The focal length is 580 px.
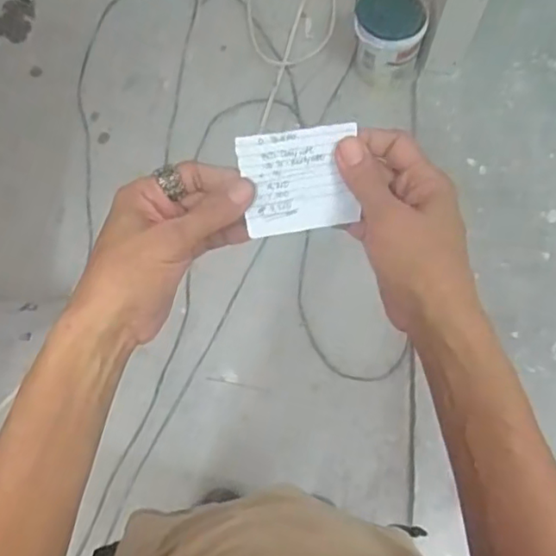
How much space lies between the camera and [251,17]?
1.96 metres

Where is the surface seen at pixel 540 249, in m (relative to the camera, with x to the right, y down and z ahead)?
(0.726, -0.079, 1.620)

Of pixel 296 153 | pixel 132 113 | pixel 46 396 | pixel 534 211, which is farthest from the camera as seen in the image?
pixel 132 113

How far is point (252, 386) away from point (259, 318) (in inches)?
7.13

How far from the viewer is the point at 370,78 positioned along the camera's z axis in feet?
5.75

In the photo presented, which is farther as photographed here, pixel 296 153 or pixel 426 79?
pixel 426 79

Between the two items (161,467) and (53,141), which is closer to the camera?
(161,467)

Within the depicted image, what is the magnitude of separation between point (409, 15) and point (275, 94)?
46.1 centimetres

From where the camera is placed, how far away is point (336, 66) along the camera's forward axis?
1.88 meters

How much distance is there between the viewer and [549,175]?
168.2 centimetres

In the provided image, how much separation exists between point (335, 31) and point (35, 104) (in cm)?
100.7

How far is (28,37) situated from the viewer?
197.9cm

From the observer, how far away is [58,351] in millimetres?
342

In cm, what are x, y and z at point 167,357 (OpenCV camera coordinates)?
(-29.2, 21.0, 153.2)

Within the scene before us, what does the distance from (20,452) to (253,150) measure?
232 mm

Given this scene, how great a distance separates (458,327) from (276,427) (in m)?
1.23

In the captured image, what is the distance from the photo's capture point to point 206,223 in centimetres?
36.3

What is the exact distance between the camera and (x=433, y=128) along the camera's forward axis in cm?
174.6

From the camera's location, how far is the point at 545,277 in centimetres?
156.1

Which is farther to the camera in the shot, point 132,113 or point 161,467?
point 132,113

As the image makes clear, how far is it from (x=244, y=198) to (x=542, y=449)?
0.778 feet

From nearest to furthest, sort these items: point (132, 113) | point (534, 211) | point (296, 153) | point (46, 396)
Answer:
point (46, 396), point (296, 153), point (534, 211), point (132, 113)

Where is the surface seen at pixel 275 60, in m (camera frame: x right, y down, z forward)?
(-0.009, -0.702, 1.884)
